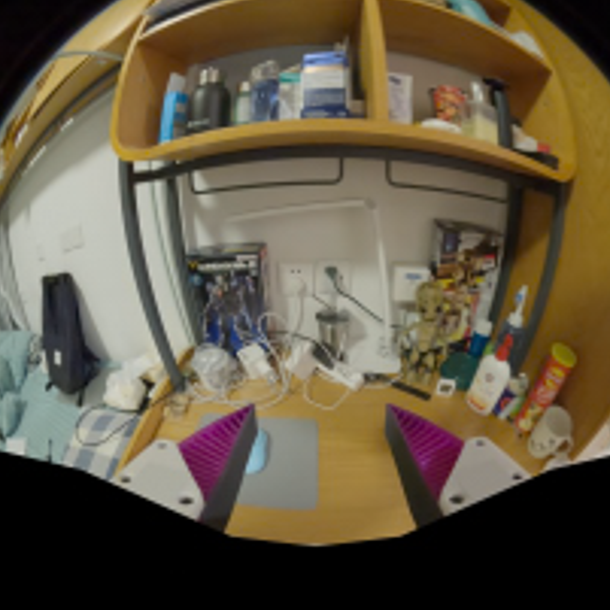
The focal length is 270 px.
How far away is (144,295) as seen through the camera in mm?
471

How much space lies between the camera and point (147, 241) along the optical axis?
63.8 centimetres

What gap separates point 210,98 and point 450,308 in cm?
68.9

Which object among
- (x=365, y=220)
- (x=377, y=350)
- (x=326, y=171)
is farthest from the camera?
(x=377, y=350)

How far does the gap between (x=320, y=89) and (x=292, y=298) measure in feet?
1.716

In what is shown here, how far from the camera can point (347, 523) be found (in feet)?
1.036

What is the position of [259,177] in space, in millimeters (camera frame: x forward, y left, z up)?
(568, 109, 299)

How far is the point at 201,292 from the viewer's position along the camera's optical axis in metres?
0.628

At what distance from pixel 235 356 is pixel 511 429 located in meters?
0.738

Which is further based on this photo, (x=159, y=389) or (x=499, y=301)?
(x=499, y=301)

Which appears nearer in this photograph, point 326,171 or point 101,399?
point 326,171

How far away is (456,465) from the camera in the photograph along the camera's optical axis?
7.7 cm

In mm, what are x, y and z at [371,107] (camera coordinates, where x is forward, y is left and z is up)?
(279, -88, 270)

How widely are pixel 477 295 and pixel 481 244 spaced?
0.141m

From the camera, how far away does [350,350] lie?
0.695 m

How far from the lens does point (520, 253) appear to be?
0.523 meters

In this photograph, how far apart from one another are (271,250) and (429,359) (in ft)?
1.539

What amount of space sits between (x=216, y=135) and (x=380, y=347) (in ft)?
2.056

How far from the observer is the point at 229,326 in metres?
0.669

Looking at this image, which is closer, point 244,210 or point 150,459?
point 150,459

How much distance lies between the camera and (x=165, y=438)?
18.70 inches

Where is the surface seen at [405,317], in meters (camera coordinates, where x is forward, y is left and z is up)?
(0.698, -0.276, -0.033)

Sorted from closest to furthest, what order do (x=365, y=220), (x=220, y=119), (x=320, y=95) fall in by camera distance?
(x=320, y=95)
(x=220, y=119)
(x=365, y=220)
